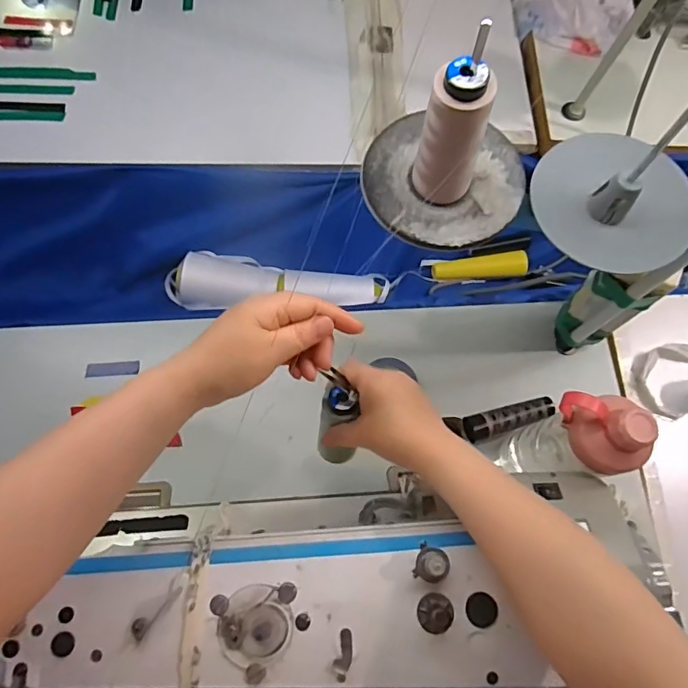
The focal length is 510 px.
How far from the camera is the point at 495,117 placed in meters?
0.832

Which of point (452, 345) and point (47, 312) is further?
point (47, 312)

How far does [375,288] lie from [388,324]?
0.213 m

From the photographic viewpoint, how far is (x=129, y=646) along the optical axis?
1.186ft

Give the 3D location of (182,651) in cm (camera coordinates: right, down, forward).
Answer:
(-11.4, 21.7, 36.0)

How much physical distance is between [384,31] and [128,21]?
433mm

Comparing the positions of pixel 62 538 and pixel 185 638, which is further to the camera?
pixel 185 638

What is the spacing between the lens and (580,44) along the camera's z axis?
33.06 inches

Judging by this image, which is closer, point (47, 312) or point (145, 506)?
point (145, 506)

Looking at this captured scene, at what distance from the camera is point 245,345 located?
0.341 meters

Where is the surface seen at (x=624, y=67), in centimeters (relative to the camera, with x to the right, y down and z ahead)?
(48.9, -48.3, 89.1)

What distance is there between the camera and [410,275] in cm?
92.9

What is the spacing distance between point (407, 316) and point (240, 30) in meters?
0.606

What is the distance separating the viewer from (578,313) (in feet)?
2.077

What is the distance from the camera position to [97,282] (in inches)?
33.65

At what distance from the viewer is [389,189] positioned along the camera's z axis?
1.300ft

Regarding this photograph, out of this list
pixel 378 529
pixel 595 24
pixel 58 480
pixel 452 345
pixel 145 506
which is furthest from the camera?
pixel 595 24

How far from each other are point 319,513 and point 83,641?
11.20 inches

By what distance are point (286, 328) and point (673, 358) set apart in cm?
60.3

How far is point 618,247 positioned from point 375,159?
20.1 cm

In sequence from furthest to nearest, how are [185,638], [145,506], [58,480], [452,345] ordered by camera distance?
[452,345]
[145,506]
[185,638]
[58,480]

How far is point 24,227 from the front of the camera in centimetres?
82.2

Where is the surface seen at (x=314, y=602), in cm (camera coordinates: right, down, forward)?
(-2.2, 19.1, 37.7)
